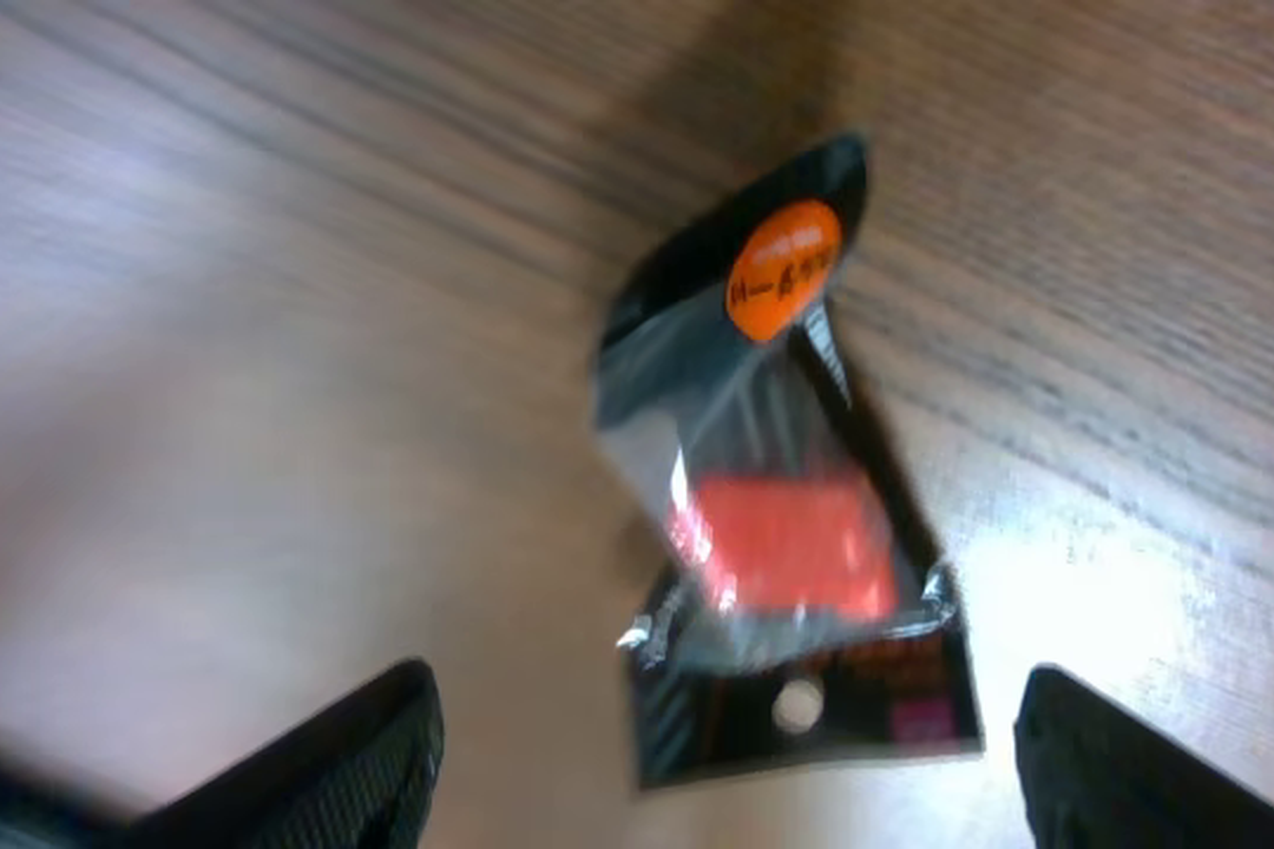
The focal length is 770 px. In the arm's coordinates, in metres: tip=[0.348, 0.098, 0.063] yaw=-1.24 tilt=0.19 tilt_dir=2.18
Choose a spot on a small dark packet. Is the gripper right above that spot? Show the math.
Small dark packet: pixel (789, 482)
Spot straight below the gripper: (781, 481)
Gap right in the picture ≈ 0.002 m
Gap up in the picture ≈ -0.001 m
Picture right, in the arm's axes = (cos(yaw), sin(yaw)) = (cos(-1.24), sin(-1.24)) = (0.325, -0.946)
Picture up, in the arm's axes = (-sin(yaw), cos(yaw)) = (0.946, 0.325)
Move = gap right × picture right + gap up × picture up = 0.002 × (0.325, -0.946) + (-0.001) × (0.946, 0.325) = (0.000, -0.002) m
Target = tip + move = (0.348, 0.098) + (0.000, -0.002) = (0.348, 0.096) m
Distance to move = √(0.000² + (-0.002)²) = 0.002 m
Lined up (within 0.02 m)? 0.002 < 0.02, so yes
